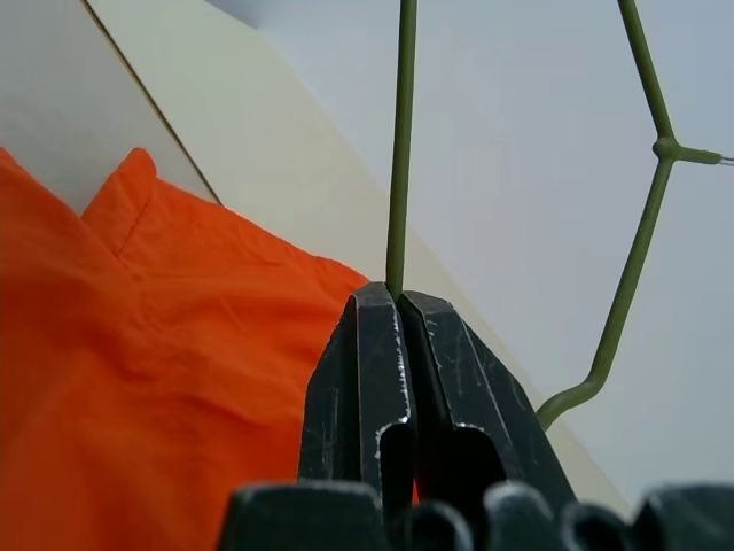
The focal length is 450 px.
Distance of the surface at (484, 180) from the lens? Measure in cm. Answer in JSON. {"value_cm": 59.0}
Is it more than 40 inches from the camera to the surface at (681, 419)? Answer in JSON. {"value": false}
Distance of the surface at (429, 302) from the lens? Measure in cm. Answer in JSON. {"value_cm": 8.3}
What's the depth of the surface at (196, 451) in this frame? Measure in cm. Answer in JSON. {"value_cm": 19.1}
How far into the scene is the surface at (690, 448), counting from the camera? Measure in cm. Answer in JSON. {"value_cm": 53.9}
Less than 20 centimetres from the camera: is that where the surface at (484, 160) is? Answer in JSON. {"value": false}
